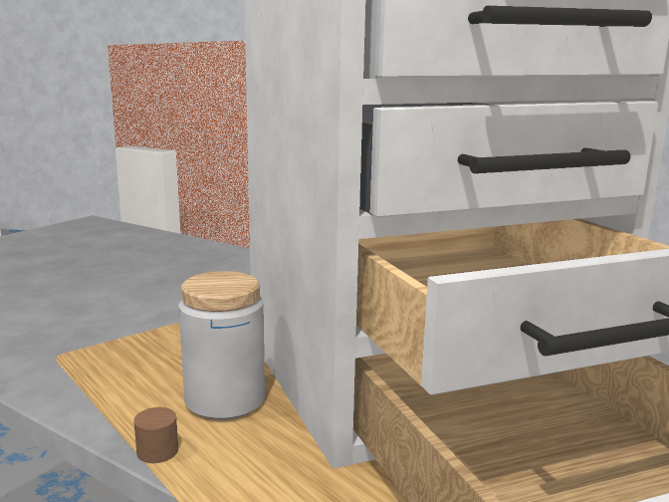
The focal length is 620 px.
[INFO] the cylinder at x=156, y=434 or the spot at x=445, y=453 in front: The spot at x=445, y=453.
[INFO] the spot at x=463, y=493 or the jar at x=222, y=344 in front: The spot at x=463, y=493.
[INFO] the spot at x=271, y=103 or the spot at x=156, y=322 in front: The spot at x=271, y=103.
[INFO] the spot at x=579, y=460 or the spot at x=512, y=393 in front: The spot at x=579, y=460.
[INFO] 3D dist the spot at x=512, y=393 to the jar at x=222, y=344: 11.0 inches.
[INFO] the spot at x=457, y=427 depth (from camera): 21.4 inches.
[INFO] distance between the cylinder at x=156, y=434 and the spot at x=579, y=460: 13.4 inches.
